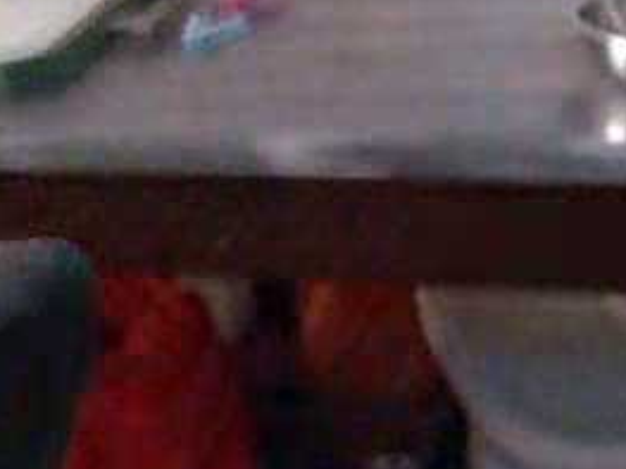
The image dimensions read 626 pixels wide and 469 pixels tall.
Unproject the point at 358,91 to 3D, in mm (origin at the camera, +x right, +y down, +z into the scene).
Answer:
(21, -68, 457)

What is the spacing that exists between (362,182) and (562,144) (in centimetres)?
8.7

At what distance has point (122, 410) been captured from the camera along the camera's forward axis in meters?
0.65

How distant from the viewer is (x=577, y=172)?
0.41m

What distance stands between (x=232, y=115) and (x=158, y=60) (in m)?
0.09

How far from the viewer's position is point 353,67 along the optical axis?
1.588 ft

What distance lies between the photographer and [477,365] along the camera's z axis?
909 millimetres

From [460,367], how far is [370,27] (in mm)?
465

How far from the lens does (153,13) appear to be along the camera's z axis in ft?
1.88

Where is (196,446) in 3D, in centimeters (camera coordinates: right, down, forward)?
(-8.6, 15.5, 71.1)

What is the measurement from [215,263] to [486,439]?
0.52 metres

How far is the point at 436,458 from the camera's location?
106.5cm

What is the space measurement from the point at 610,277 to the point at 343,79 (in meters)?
0.16

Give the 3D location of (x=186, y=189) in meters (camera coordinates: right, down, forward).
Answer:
(-0.057, -0.021, 0.438)

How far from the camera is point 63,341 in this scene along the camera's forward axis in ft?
0.30

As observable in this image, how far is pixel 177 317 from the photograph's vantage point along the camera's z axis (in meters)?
0.73

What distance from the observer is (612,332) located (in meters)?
0.94

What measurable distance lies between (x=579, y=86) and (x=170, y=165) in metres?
0.19
